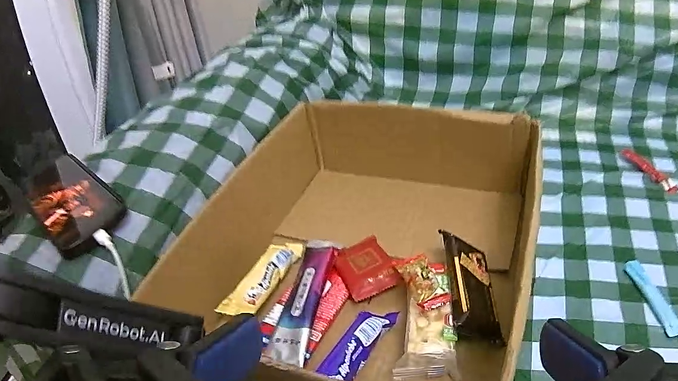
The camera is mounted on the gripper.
Q1. If the red pack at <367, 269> is handed over to where the yellow snack packet at <263, 277> sits, which way does it travel in the image, right or left?
A1. left

Q2. With x counting up from the image's left edge, would assigning the red pack's x to the yellow snack packet at <263, 277> by mistake give an x that is too large or too small?
A2. too large

